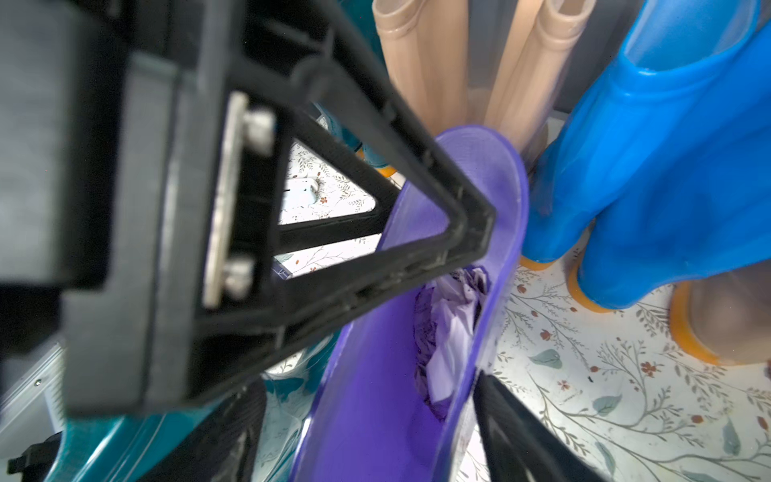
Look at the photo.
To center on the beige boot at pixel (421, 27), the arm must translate right.
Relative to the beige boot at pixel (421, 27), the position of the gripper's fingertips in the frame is lower.
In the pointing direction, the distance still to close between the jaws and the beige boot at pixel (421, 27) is 21.8 centimeters.
